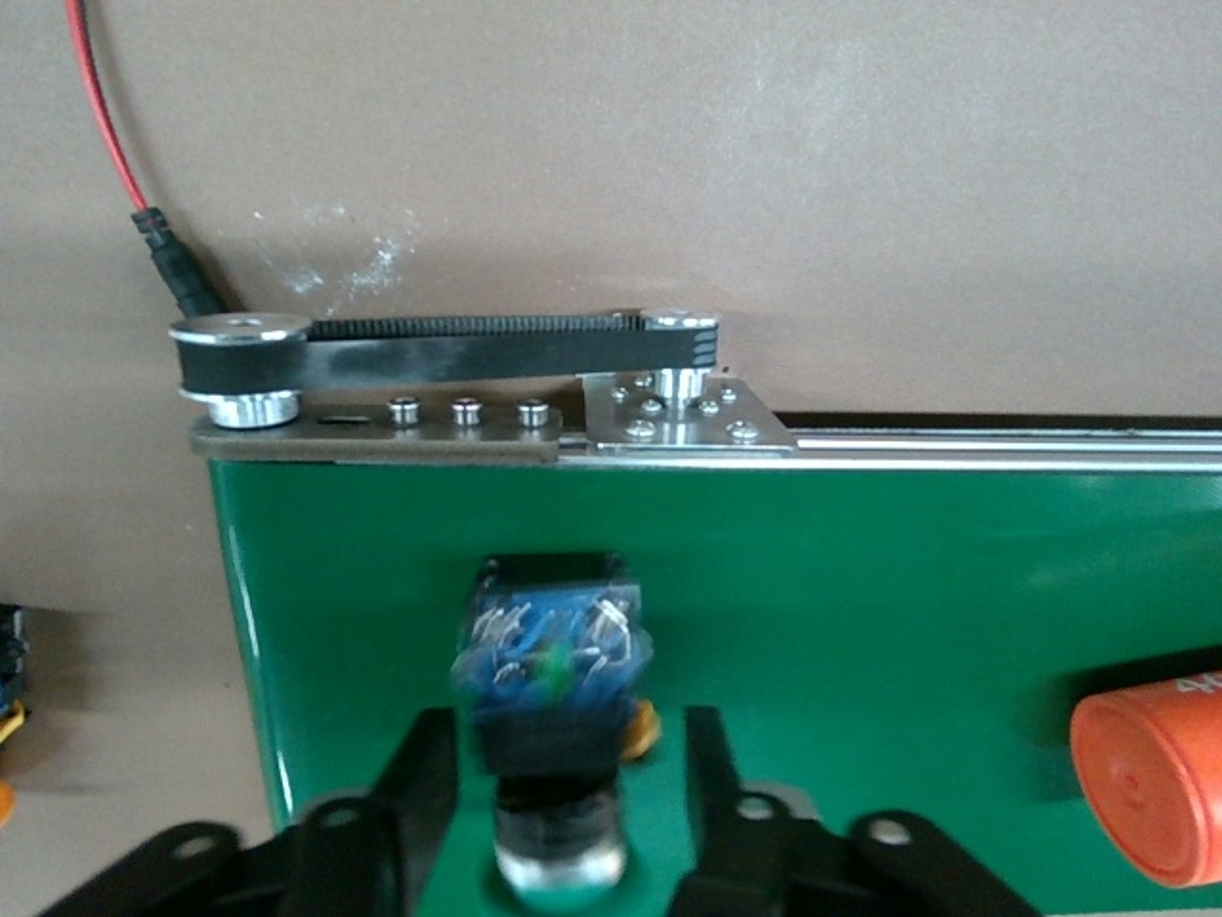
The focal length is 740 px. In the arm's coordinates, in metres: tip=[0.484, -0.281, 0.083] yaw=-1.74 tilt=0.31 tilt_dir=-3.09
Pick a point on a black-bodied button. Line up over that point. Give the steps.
Black-bodied button: pixel (554, 658)
Going straight down, the gripper lands at: (570, 746)
Offset right in the picture ~ -0.002 m
Offset up in the picture ~ 0.020 m
Picture right, in the arm's axes = (cos(yaw), sin(yaw)) = (cos(-1.74), sin(-1.74)) = (-0.168, -0.986)
Picture up, in the arm's axes = (-sin(yaw), cos(yaw)) = (0.986, -0.168)
Move = offset right * picture right + offset up * picture up = -0.002 * (-0.168, -0.986) + 0.020 * (0.986, -0.168) = (0.020, -0.001) m
Target = tip + move = (0.484, -0.281) + (0.020, -0.001) = (0.504, -0.282) m
Distance to move = sqrt(0.020**2 + (-0.001)**2) = 0.02002 m
Lined up before the move (within 0.02 m)? 0.02002 >= 0.02, so no
